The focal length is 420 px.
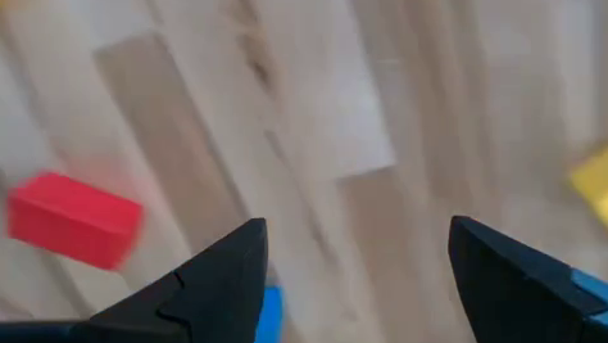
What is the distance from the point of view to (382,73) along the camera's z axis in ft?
0.660

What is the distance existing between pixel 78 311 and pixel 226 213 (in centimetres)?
14.0

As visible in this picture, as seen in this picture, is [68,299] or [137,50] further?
[68,299]

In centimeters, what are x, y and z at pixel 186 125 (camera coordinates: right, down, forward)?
(-6.3, -2.5, 22.6)

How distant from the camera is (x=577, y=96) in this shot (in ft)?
0.635

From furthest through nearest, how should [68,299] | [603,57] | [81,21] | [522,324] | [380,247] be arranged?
[68,299], [380,247], [81,21], [603,57], [522,324]

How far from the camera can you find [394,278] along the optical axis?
25.0 cm

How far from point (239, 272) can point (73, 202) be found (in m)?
0.193

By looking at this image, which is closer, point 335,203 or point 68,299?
point 335,203

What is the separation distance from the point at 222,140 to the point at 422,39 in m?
0.115

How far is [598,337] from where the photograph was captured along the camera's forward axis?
0.181 feet

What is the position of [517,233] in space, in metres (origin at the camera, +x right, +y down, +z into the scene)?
(0.120, 0.035, 0.228)

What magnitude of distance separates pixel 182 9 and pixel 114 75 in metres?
0.052

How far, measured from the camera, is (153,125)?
0.228 meters

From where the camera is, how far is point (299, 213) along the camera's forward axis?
0.239 metres

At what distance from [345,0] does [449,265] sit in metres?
0.158

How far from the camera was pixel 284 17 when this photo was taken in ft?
0.644

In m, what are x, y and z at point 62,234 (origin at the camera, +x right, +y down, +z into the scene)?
(-0.131, 0.034, 0.229)

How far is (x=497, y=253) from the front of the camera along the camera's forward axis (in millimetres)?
80

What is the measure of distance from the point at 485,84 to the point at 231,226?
0.524 ft

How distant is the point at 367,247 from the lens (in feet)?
0.798

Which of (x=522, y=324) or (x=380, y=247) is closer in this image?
(x=522, y=324)

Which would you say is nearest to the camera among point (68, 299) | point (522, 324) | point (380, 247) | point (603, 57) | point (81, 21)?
point (522, 324)
